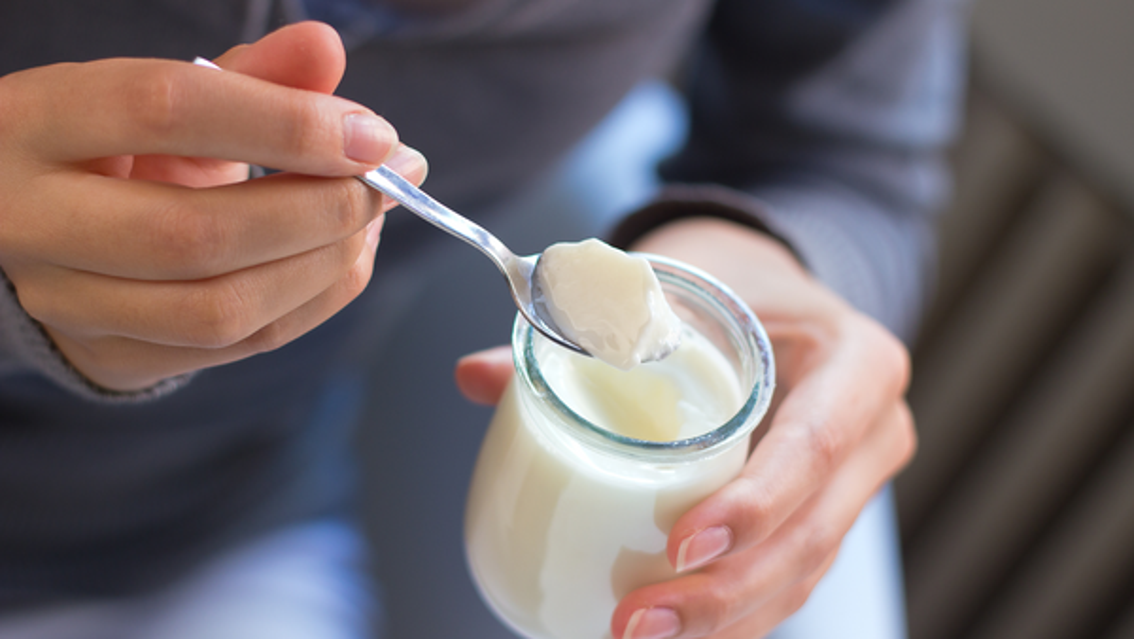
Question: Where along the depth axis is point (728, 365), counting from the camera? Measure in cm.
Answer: 32.8

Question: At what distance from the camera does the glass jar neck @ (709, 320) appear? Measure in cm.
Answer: 33.0

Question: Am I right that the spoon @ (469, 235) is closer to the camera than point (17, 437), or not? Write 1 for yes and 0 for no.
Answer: 1

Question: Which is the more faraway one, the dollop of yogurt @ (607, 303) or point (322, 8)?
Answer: point (322, 8)

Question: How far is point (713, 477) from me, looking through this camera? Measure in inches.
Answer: 11.7

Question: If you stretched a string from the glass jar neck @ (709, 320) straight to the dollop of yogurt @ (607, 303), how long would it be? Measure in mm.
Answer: 48

